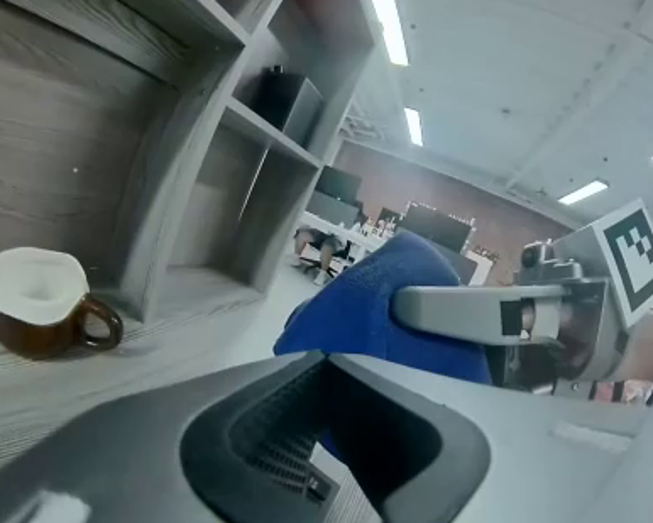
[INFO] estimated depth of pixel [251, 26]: 7.7 in
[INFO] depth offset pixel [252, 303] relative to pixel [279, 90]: 3.3 in
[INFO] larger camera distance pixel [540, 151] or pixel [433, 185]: pixel [433, 185]
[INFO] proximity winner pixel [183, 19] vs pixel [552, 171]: pixel [183, 19]
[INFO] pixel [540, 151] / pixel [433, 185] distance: 89.5 in
